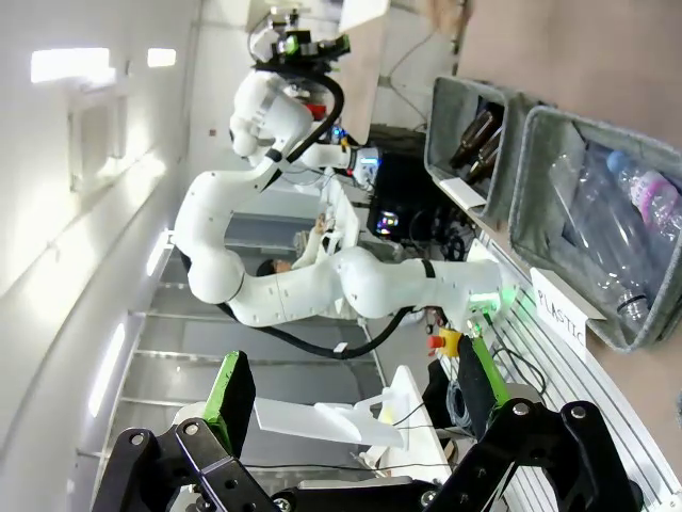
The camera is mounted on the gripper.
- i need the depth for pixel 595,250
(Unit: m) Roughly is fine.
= 0.47
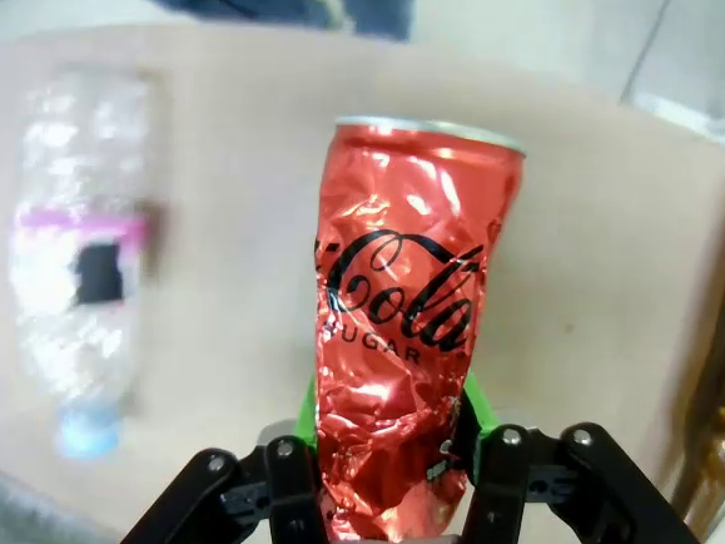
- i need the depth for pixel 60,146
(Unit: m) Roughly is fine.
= 0.19
